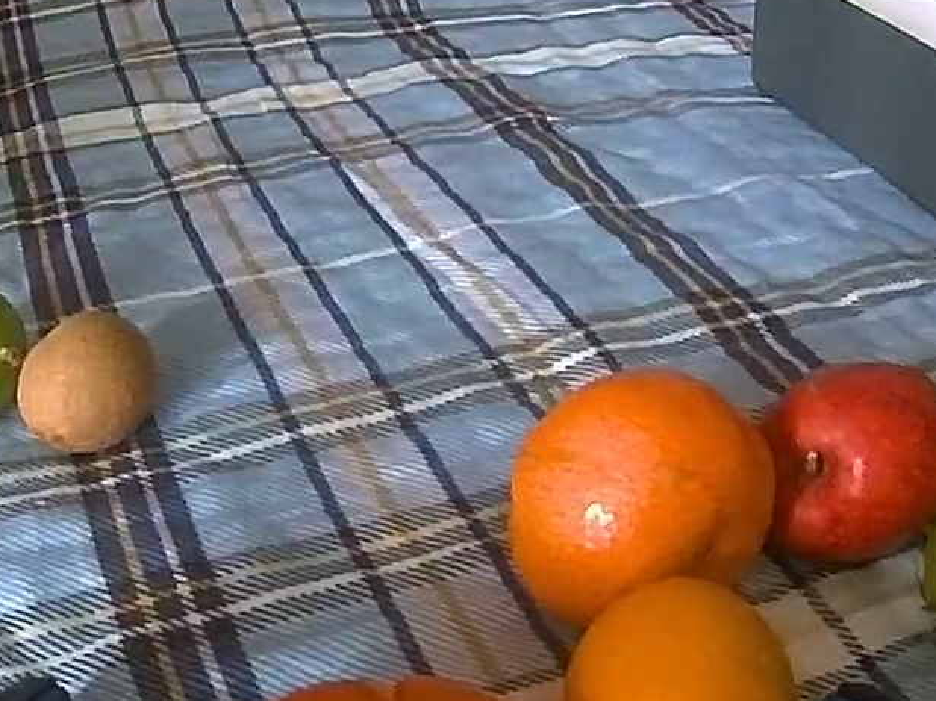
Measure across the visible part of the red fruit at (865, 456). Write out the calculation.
Real size ≈ 3.0 cm
Edge pixels: (859, 364), (872, 557)
Size in pixels = √((872 − 859)² + (557 − 364)²) = 193 px
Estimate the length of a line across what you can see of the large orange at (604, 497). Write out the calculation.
Real size ≈ 3.8 cm
Edge pixels: (508, 525), (768, 451)
Size in pixels = √((768 − 508)² + (525 − 451)²) = 270 px
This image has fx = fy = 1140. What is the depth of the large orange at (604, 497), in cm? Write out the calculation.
Depth = focal length × real size / size in pixels = 1140 × 3.8 / 270 = 16.0 cm
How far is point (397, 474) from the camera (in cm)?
19.2
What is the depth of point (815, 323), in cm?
22.7
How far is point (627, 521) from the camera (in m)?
0.149
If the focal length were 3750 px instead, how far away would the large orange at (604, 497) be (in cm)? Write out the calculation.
Depth = focal length × real size / size in pixels = 3750 × 3.8 / 270 = 52.8 cm
